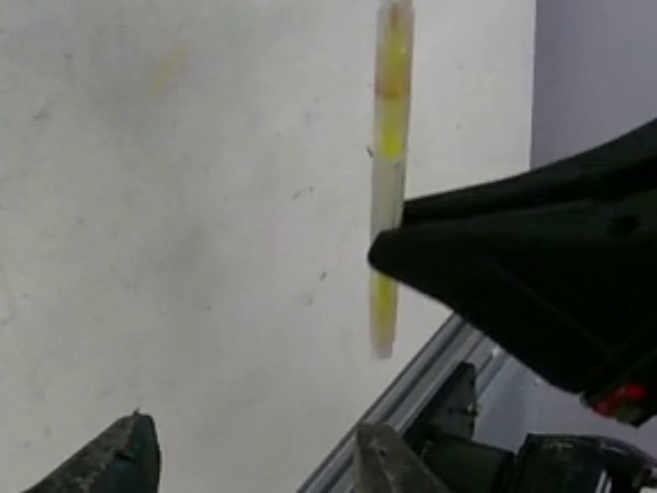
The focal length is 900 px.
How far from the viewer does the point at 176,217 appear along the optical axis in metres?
0.346

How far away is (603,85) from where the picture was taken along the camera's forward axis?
727 millimetres

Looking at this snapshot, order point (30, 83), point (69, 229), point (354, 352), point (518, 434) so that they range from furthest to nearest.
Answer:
point (518, 434)
point (354, 352)
point (69, 229)
point (30, 83)

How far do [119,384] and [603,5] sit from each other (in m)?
0.522

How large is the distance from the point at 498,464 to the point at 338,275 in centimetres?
18.4

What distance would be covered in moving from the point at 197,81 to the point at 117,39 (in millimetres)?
46

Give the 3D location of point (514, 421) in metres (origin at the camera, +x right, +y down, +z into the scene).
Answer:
(0.173, 0.163, 0.832)

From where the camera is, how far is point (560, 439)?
0.550 m

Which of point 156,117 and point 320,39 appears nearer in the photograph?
point 156,117

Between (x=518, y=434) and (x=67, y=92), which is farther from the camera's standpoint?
(x=518, y=434)

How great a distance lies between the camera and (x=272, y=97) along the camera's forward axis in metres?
0.393

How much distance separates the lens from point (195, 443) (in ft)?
1.241

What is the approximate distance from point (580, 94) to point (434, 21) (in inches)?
9.85

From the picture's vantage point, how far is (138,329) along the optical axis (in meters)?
0.333

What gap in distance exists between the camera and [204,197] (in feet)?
1.180

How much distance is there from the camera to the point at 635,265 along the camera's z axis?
0.236 metres

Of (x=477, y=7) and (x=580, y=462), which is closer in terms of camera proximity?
(x=580, y=462)

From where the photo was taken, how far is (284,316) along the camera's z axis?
42.8 cm

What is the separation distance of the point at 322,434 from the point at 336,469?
1.24 inches

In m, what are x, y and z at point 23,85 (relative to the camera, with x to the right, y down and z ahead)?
(-0.092, -0.048, 0.272)

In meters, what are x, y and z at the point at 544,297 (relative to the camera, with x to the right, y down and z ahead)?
(0.061, 0.015, 0.259)

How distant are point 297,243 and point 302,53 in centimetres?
8.7

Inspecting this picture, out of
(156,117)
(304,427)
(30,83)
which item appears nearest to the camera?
(30,83)
